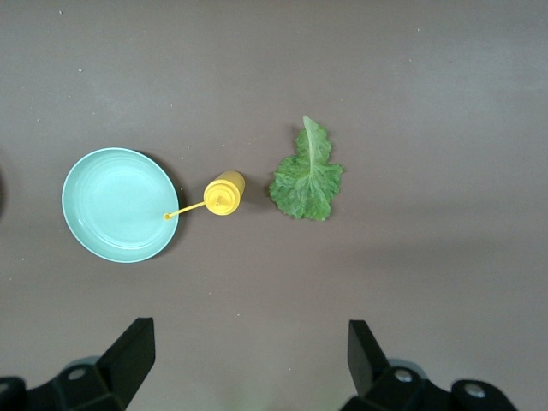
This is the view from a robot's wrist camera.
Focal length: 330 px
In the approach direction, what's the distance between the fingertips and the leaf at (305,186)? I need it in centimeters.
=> 39.3 centimeters
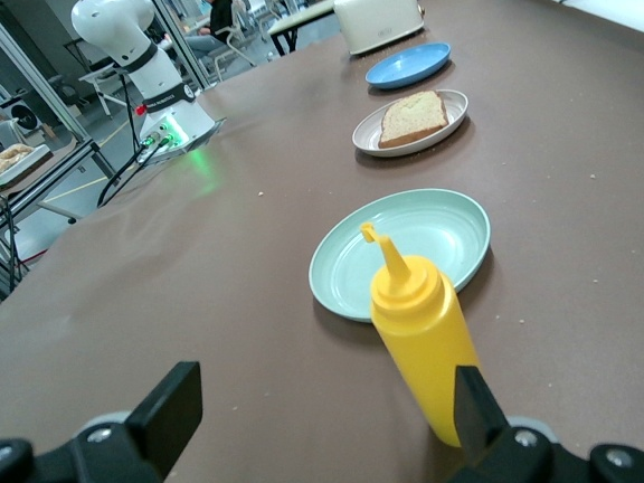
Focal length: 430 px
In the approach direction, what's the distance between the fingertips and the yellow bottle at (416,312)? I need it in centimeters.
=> 5.0 centimeters
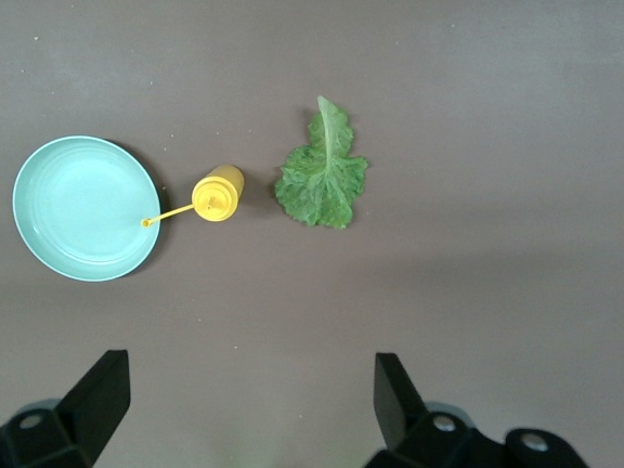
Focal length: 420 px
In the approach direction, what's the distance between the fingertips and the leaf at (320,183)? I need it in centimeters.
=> 39.3 centimeters
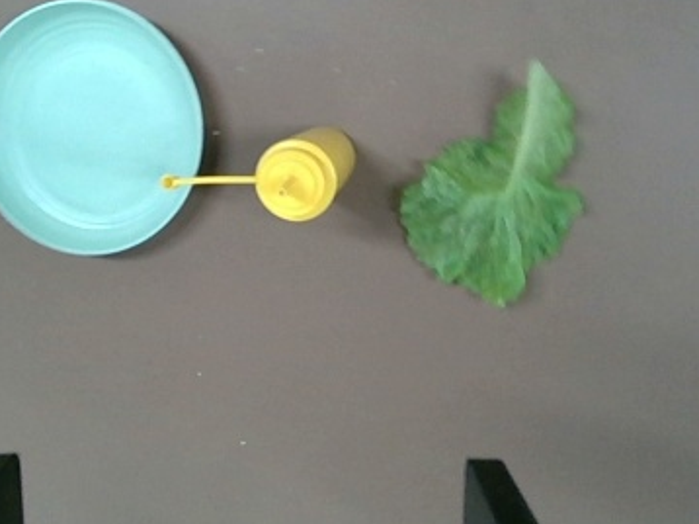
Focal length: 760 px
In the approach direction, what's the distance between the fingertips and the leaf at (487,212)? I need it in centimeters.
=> 37.4 centimeters
